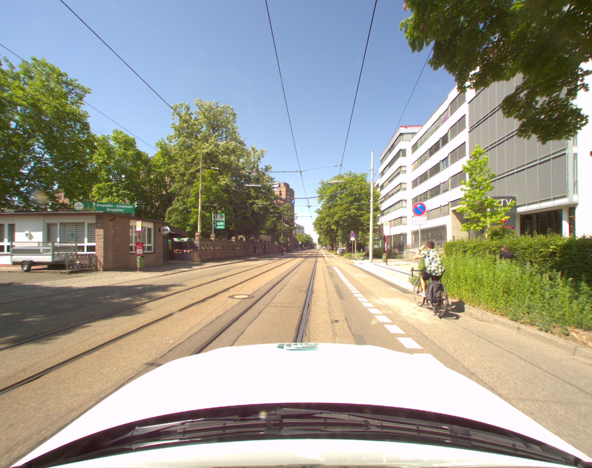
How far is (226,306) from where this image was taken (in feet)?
21.0

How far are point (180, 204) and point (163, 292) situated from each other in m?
30.6

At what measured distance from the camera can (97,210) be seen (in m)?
14.8

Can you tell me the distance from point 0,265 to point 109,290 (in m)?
13.3

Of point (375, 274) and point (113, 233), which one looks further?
point (113, 233)

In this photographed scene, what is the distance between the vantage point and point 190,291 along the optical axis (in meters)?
8.77

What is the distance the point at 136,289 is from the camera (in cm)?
889

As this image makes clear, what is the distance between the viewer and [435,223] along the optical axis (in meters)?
37.7

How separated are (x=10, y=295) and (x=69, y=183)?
67.0 feet

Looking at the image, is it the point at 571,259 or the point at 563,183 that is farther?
the point at 563,183

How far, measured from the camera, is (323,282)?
1090 cm

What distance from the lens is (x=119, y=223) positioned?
53.2 feet

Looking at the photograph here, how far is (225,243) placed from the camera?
1244 inches

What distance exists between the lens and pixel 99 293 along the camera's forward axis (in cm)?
831

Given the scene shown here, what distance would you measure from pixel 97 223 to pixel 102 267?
8.35 feet

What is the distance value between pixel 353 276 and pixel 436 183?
31.0m

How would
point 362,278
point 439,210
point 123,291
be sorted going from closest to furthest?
point 123,291 < point 362,278 < point 439,210

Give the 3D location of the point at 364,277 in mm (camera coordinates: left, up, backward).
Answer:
(-3451, -2187, -13155)

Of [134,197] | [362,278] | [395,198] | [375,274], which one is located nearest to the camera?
[362,278]

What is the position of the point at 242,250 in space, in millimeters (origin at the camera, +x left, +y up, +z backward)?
(7964, -2422, -38502)

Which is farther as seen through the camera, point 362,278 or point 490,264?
point 362,278

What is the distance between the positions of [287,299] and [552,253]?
1017 centimetres

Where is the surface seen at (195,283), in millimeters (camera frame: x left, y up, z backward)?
(4191, -2033, -10722)
